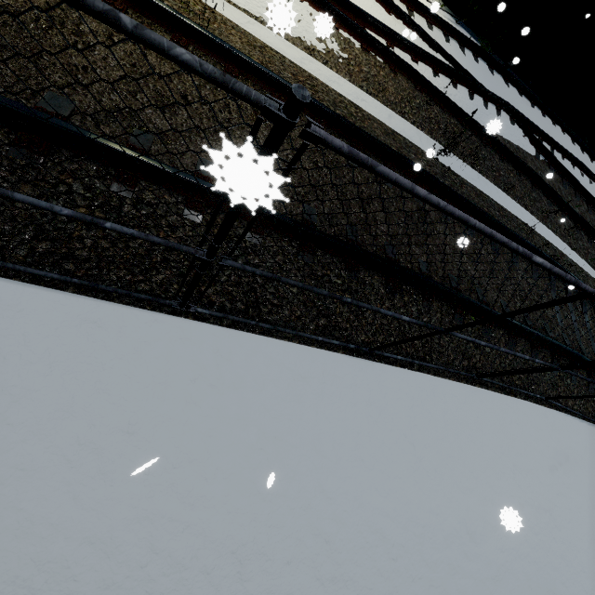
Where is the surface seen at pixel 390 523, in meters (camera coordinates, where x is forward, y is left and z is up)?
(2.95, -0.92, -2.24)

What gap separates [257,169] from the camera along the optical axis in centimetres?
48

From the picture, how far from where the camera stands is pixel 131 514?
204 centimetres

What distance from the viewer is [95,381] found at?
7.18ft

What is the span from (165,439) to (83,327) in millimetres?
1057

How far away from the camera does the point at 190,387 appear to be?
2.49 meters

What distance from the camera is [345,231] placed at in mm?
3838

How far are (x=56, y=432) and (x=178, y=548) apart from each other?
1164mm

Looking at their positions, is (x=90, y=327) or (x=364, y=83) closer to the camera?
(x=90, y=327)

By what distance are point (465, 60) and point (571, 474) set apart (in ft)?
33.6

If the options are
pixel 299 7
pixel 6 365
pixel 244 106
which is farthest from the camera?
pixel 299 7

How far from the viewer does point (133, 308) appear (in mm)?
2477

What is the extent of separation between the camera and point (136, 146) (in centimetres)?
275

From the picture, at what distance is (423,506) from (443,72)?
8.83 metres

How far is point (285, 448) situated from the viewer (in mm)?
2715

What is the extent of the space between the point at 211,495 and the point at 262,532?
1.71 ft

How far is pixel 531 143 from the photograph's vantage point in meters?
9.14

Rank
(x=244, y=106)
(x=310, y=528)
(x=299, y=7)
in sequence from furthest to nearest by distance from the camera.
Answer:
(x=299, y=7), (x=244, y=106), (x=310, y=528)

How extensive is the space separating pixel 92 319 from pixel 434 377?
3909 mm

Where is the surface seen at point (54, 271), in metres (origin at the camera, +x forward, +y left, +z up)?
(2.25, 1.84, 0.19)

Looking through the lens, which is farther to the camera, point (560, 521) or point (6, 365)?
point (560, 521)

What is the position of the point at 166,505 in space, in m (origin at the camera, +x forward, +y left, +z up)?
(2.15, 0.95, -1.50)

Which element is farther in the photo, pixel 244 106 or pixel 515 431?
pixel 515 431
